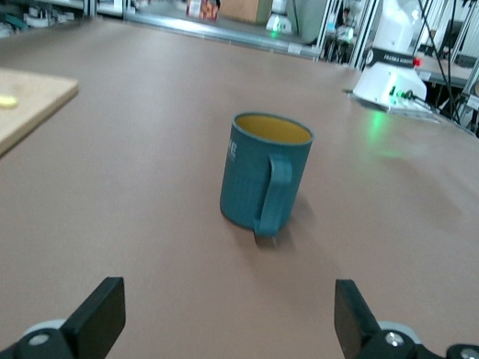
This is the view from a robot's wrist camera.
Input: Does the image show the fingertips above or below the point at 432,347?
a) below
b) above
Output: b
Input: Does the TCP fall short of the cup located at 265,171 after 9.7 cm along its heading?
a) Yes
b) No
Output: a
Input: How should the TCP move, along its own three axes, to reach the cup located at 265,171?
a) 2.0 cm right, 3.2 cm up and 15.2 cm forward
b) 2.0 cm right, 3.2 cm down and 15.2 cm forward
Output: a
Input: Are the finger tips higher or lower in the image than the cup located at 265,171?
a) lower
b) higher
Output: a
